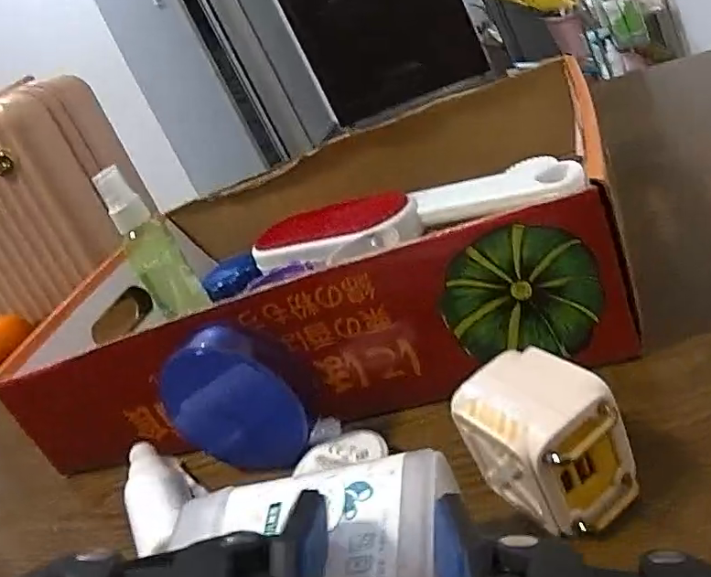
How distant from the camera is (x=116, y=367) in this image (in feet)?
0.983

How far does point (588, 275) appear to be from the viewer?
0.733 feet

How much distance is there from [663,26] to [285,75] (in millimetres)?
3049

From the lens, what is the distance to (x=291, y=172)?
0.482 m

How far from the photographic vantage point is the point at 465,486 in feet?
0.729

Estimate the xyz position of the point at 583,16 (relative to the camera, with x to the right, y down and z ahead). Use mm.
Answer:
(712, -883, 1964)

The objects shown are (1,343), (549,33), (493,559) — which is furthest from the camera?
(549,33)

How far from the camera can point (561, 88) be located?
0.404 m

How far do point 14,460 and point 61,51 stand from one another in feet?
9.108

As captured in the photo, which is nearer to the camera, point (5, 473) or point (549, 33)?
point (5, 473)

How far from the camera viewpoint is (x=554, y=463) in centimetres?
16.7

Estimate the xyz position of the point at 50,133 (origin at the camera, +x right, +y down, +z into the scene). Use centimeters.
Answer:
(-29.0, -15.3, 59.4)

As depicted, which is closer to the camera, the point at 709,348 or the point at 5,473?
the point at 709,348

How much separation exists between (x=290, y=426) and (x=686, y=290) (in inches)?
6.76

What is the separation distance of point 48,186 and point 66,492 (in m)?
0.347

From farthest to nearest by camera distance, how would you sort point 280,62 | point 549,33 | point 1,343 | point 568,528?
point 280,62 > point 549,33 > point 1,343 > point 568,528

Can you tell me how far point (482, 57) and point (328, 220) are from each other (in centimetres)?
451.7

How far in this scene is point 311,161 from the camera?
47.2cm

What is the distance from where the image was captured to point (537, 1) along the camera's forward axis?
2510mm

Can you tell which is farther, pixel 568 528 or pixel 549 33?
pixel 549 33

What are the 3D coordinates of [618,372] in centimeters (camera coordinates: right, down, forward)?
(9.6, 3.0, 23.5)

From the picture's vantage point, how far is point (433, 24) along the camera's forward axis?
4522 mm

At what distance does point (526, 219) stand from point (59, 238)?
0.523 metres
